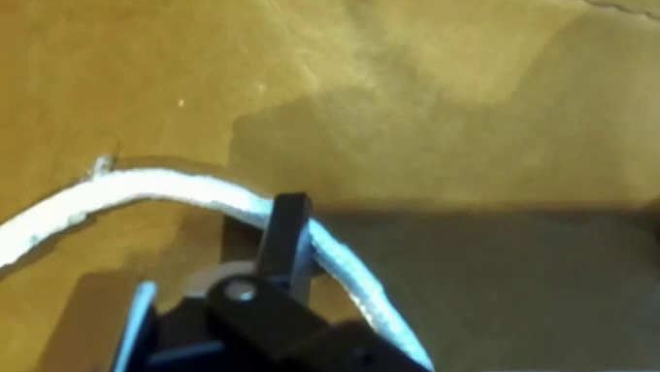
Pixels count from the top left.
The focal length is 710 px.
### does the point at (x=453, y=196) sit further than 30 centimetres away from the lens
no

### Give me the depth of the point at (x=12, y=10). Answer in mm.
Depth: 170 millimetres.

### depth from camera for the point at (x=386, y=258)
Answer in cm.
About 16.9 centimetres.

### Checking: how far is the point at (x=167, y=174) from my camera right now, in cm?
The point at (x=167, y=174) sits about 17.0 centimetres away.

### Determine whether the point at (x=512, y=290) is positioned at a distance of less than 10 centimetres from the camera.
no

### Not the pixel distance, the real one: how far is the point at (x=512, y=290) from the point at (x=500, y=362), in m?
That's roughly 0.018 metres.

